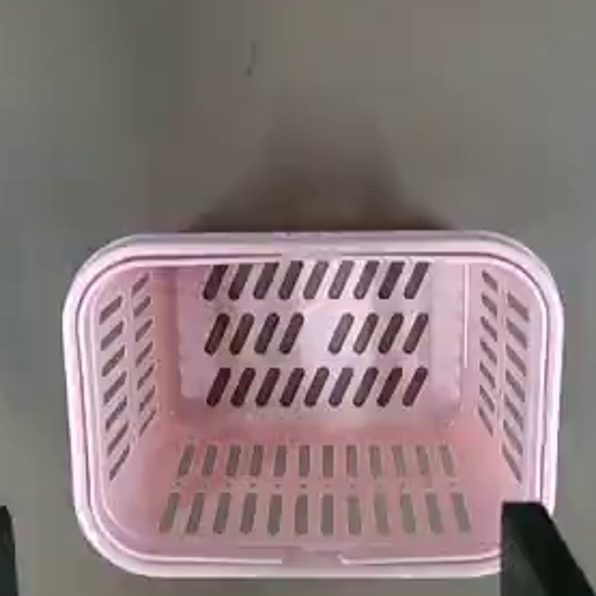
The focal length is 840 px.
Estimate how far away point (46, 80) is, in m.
0.59
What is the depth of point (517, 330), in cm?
50.1
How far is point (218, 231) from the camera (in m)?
0.60
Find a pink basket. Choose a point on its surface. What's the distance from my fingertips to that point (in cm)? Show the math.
Where the fingertips would meet: at (264, 508), depth ≈ 15.6 cm
Pink basket: at (300, 405), depth ≈ 62.4 cm
Forward = object depth - fingertip depth = 62.4 - 15.6 = 46.8 cm
Right of the fingertips ≈ 0.1 cm
Down from the fingertips ≈ 8.7 cm
Straight-line distance = √(forward² + right² + down²) = √(46.8² + 0.1² + 8.7²) = 47.6 cm
